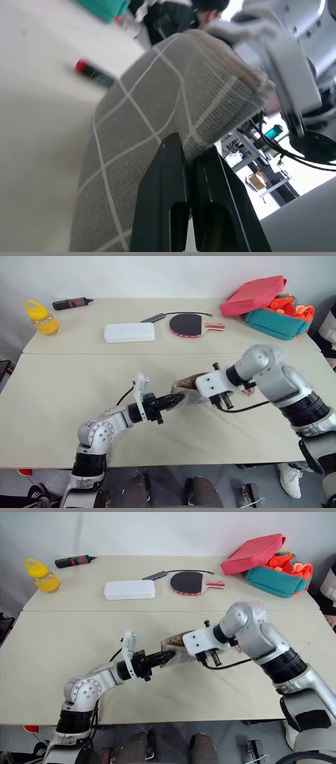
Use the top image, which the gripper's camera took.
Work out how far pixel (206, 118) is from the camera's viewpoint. 2.7 inches
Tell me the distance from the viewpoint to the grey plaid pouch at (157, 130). 4.4 inches
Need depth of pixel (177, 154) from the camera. 2.6 inches
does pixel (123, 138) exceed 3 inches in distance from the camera yes
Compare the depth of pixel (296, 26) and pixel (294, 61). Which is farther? pixel (296, 26)
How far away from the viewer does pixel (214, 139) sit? 2.7 inches
